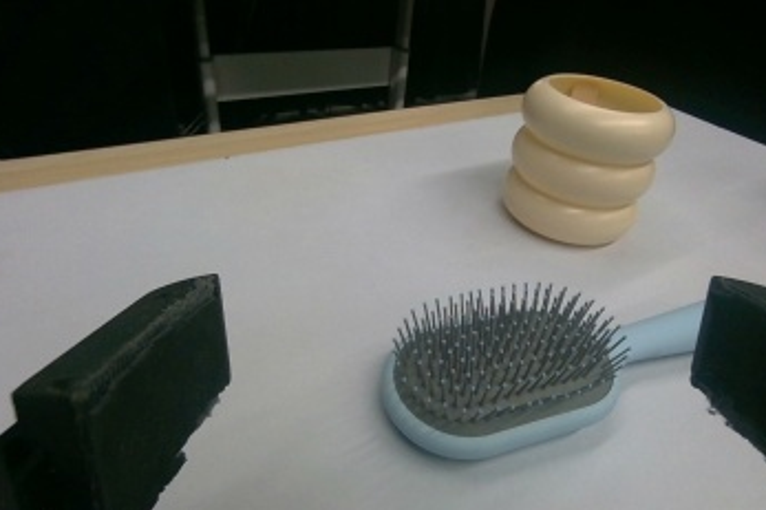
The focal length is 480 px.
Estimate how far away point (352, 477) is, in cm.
19.5
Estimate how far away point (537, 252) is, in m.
0.34
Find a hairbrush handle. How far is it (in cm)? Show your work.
Pixel: (663, 334)
Endpoints: (661, 315), (669, 353)
Apparent size = sqrt((669 - 661)^2 + (353 - 315)^2) = 39 px
Actual size ≈ 2.2 cm
Depth = focal length * actual size / apparent size = 480 * 2.2 / 39 = 27.1 cm
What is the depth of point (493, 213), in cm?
37.7
